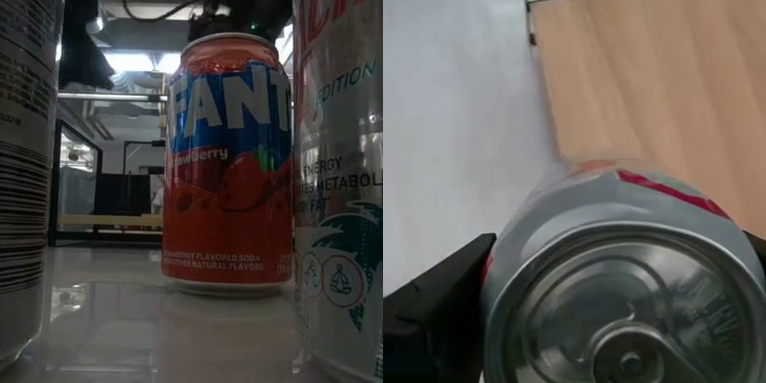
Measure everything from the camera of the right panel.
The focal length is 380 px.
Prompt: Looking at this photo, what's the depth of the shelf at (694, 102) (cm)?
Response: around 28.2cm

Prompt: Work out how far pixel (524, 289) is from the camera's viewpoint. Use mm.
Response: around 73mm

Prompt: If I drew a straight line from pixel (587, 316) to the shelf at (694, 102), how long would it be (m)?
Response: around 0.245m

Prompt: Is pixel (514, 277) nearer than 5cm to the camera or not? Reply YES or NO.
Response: NO

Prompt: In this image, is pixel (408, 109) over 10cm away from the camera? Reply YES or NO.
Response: YES

